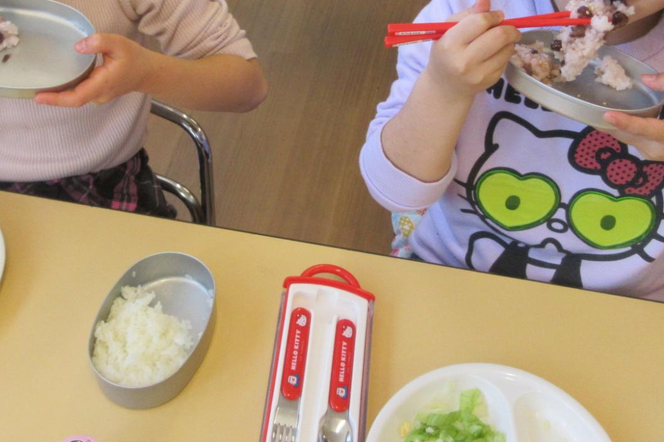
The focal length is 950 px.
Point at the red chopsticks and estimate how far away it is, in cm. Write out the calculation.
Pixel: (438, 29)
Edge pixels: (383, 39), (587, 17)
Size in pixels = √((587 − 383)² + (39 − 17)²) = 205 px
Actual size ≈ 14.9 cm
Depth = focal length × actual size / size in pixels = 950 × 14.9 / 205 = 69.0 cm
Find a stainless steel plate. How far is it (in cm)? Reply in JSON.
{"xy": [23, 58], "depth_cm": 75.9}
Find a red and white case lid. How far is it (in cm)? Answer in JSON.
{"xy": [318, 380], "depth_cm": 65.6}
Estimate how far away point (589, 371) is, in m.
0.669
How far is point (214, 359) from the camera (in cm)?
67.4
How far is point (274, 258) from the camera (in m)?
0.732
